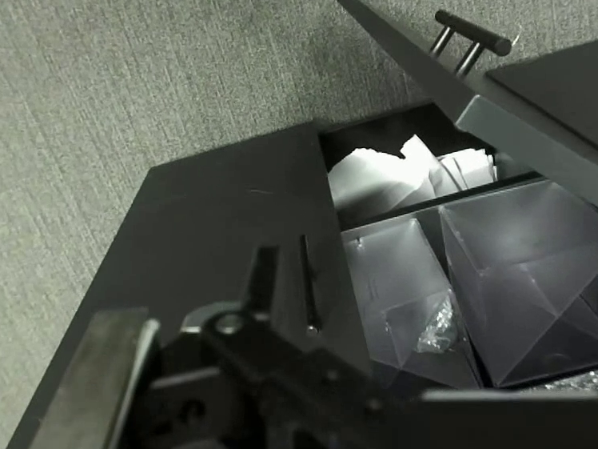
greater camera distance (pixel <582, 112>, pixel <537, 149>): pixel <582, 112>
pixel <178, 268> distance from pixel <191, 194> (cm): 24.8
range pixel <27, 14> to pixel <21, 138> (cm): 24.4
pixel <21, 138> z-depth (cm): 119.3
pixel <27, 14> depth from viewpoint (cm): 108.5
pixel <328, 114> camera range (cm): 115.8
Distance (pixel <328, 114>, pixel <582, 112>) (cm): 53.4
